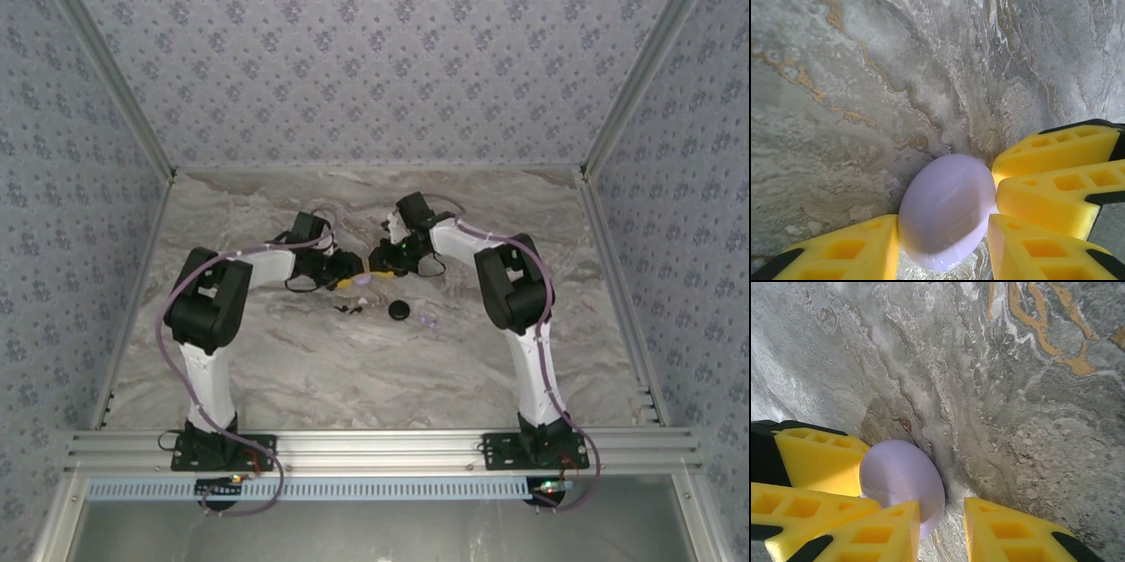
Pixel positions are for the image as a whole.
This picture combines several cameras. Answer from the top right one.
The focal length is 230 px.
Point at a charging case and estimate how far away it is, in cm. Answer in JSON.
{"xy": [946, 210], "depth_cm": 8.1}
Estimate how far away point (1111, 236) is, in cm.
7.7
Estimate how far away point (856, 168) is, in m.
0.077
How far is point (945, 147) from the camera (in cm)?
10.4
